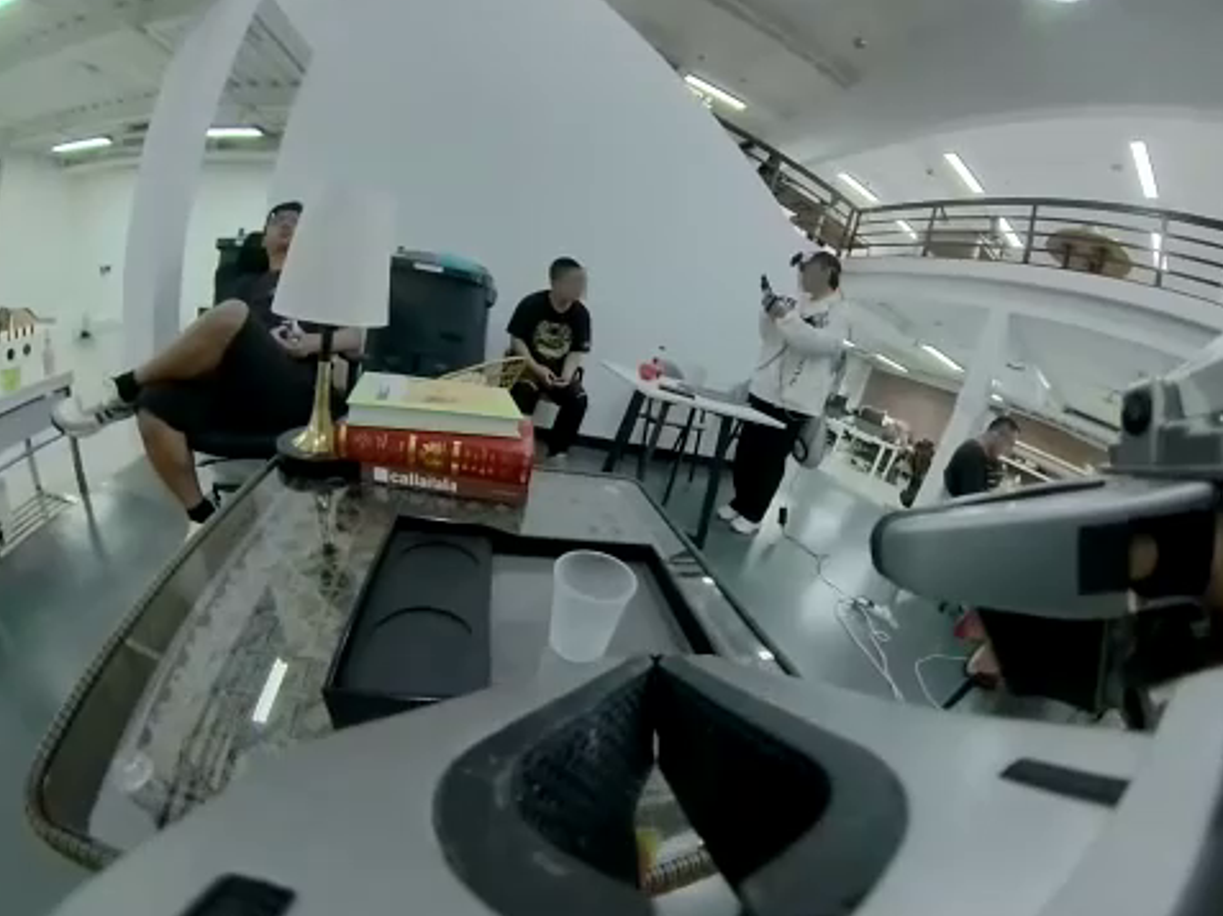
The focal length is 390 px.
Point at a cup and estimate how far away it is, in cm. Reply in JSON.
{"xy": [590, 606], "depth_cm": 28.9}
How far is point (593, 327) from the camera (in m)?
2.468
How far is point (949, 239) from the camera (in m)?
3.464
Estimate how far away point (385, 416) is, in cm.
45.5
